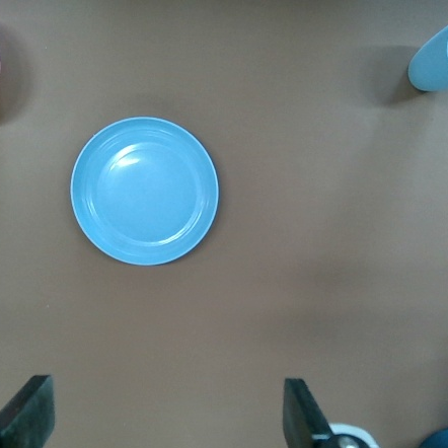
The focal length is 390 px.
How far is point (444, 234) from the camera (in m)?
0.565
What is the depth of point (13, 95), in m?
0.531
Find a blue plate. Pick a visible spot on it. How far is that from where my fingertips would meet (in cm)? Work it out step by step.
Where the fingertips would meet: at (172, 387), depth ≈ 16.4 cm
Blue plate: at (145, 181), depth ≈ 54.6 cm
Ahead = object depth - fingertip depth = 54.6 - 16.4 = 38.2 cm
Right of the fingertips ≈ -6.3 cm
Down from the fingertips ≈ -14.7 cm
Straight-line distance = sqrt(ahead^2 + right^2 + down^2) = sqrt(38.2^2 + (-6.3)^2 + (-14.7)^2) = 41.4 cm
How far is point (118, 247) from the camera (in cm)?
55.2
